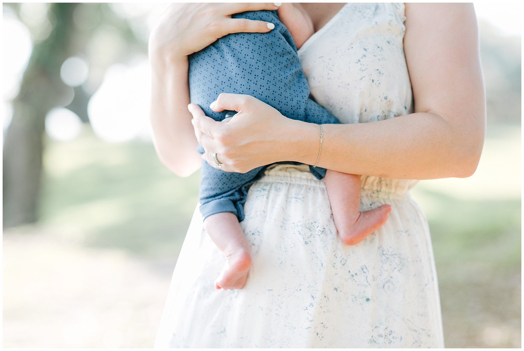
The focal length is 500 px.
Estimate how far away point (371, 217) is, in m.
0.69
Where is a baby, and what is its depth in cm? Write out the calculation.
Location: (291, 100)
Endpoints: (243, 284), (251, 12)
Size in pixels = √((251 - 243)² + (284 - 12)²) = 272 px
True size ≈ 39.0 cm
Depth = focal length × true size / size in pixels = 500 × 39.0 / 272 = 71.7 cm
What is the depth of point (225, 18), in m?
0.72
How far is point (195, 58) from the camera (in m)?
0.76
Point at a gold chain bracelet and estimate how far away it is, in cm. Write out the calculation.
Location: (320, 145)
Endpoints: (315, 166), (321, 124)
Size in pixels = √((321 - 315)² + (166 - 124)²) = 42 px
True size ≈ 5.6 cm
Depth = focal length × true size / size in pixels = 500 × 5.6 / 42 = 66.7 cm
